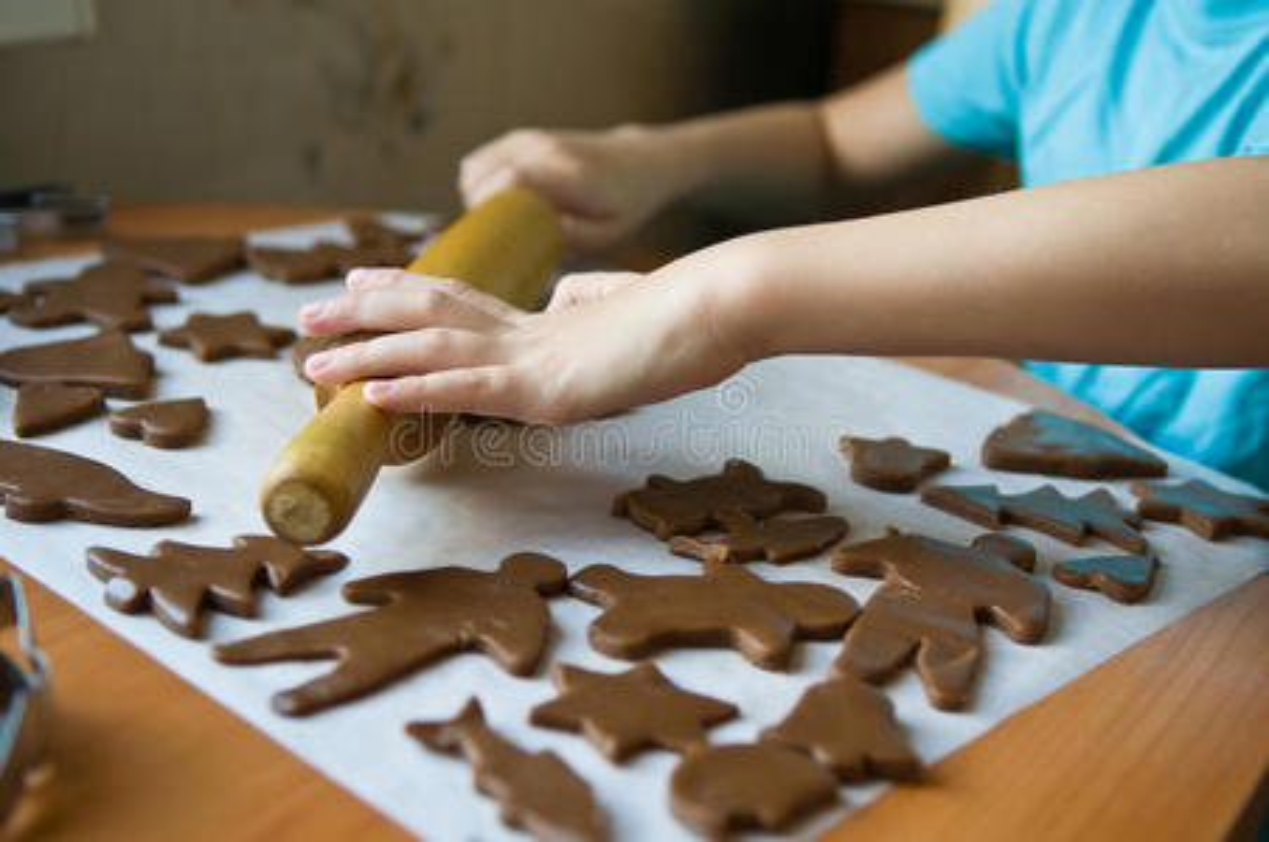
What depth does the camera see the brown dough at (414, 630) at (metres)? 0.569 m
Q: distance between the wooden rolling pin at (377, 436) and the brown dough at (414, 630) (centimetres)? 8.7 cm
